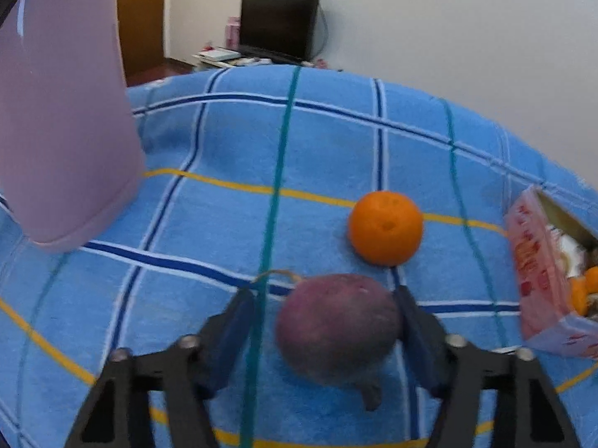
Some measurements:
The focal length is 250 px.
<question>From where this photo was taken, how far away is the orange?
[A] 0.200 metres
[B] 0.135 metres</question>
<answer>B</answer>
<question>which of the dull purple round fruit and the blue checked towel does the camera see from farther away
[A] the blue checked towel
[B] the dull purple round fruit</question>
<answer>A</answer>
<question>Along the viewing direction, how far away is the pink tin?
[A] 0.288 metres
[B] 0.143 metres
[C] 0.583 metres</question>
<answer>B</answer>
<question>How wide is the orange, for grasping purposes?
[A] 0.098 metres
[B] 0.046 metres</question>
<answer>B</answer>
